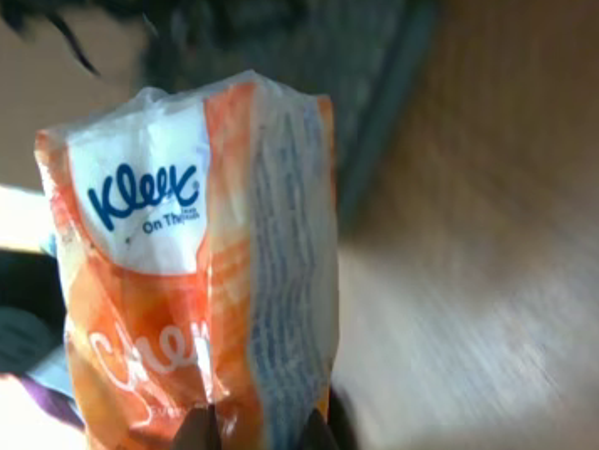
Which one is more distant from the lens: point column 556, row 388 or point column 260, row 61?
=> Point column 260, row 61, it's more distant.
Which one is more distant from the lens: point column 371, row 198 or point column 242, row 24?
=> Point column 371, row 198, it's more distant.
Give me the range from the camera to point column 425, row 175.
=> About 50.5 cm from the camera.
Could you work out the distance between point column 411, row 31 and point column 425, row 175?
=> I'd say 16.0 cm.
